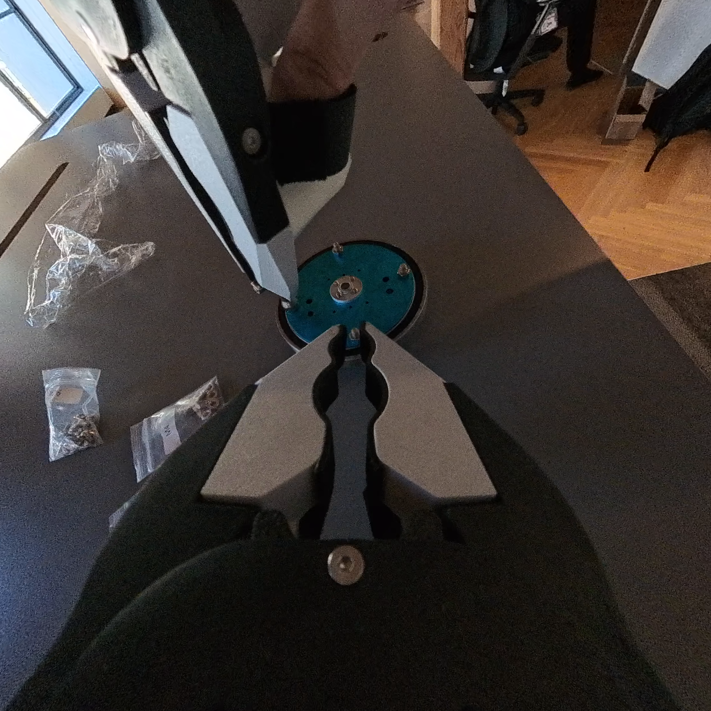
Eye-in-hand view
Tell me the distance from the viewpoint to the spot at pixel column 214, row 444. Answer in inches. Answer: ~3.0 inches
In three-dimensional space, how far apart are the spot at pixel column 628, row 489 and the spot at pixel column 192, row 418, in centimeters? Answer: ~22.7 centimeters
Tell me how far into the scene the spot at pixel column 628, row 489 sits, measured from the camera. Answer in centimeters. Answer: ~13.0 centimeters
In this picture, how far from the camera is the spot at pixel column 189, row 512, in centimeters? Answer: ~6.2 centimeters
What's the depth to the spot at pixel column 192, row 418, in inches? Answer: ~7.4 inches
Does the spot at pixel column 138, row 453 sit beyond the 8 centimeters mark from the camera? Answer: yes
